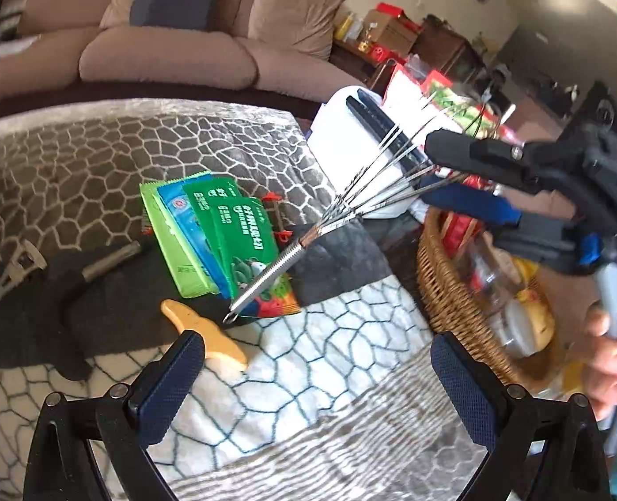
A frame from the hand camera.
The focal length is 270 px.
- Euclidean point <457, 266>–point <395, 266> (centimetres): 8.2
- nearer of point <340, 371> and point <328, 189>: point <340, 371>
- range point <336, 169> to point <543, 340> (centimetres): 43.6
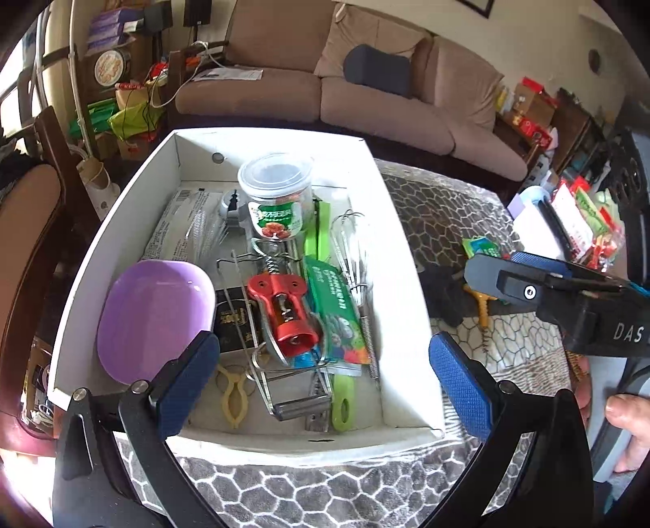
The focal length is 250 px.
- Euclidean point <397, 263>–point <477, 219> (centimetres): 40.4
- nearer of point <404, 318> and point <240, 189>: point <404, 318>
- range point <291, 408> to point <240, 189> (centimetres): 26.5
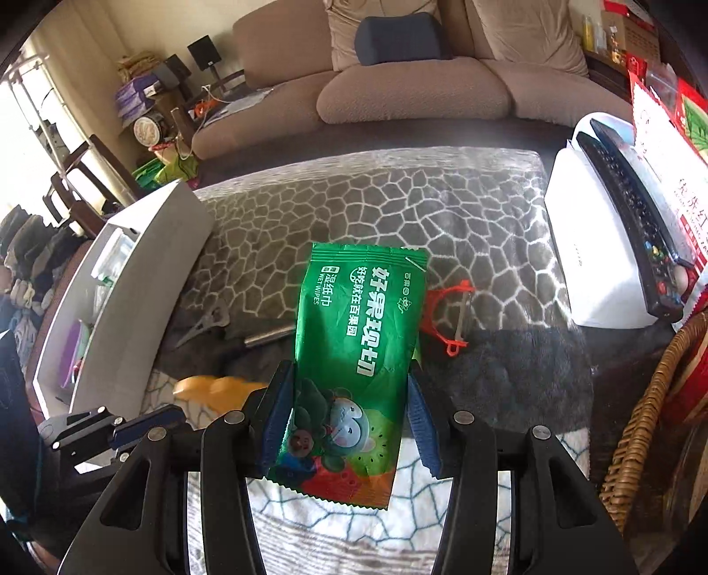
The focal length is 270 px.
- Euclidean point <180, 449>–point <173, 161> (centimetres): 149.7
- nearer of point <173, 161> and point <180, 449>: point <180, 449>
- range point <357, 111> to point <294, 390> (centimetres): 86.9
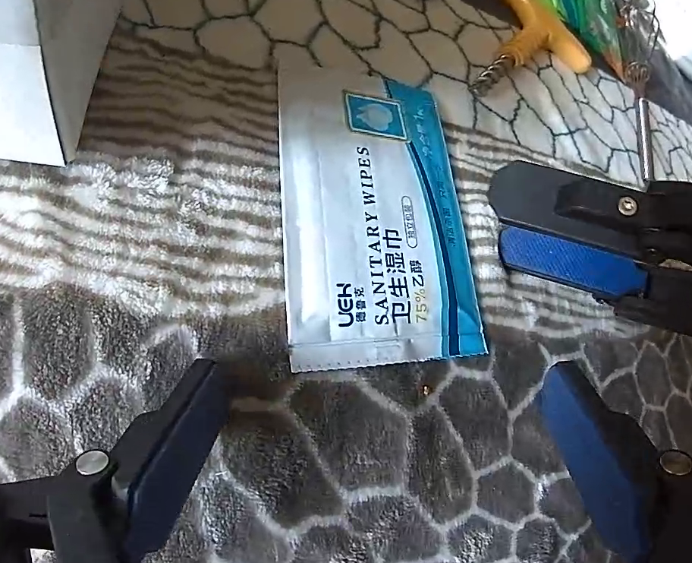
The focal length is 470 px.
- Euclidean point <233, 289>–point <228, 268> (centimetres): 0.6
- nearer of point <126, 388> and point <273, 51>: point <126, 388>
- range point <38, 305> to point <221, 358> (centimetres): 5.3
